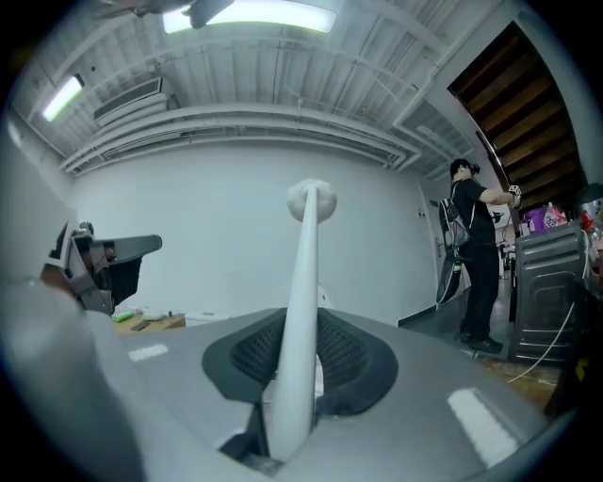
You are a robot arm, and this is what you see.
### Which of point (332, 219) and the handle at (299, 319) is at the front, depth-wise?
handle at (299, 319)

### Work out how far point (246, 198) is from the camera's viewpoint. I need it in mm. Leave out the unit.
1299

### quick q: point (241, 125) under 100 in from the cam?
yep

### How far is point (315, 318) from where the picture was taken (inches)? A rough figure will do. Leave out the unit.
4

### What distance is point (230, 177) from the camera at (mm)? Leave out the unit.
1310

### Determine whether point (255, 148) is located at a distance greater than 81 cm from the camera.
yep

